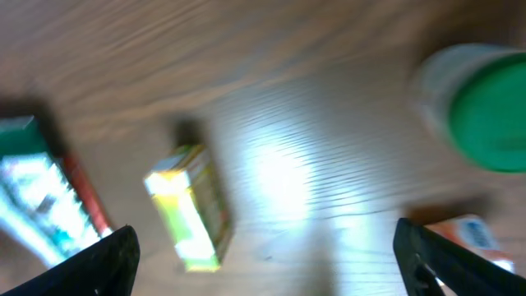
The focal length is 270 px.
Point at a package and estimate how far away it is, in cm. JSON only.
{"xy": [182, 179], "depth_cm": 25.0}
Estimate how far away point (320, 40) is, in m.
0.22
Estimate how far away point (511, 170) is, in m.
0.16
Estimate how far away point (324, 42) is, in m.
0.22
